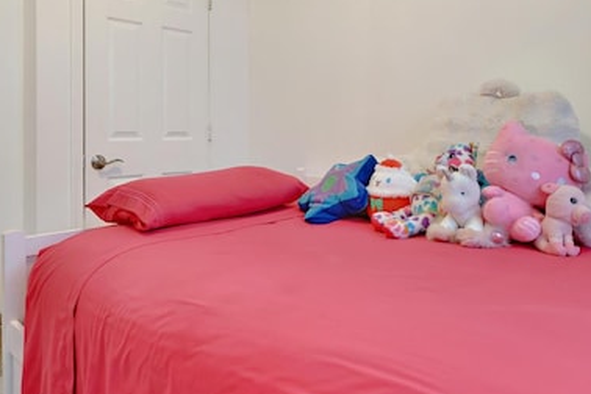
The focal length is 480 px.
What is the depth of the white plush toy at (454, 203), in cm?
137.5
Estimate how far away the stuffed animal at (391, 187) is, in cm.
163.1
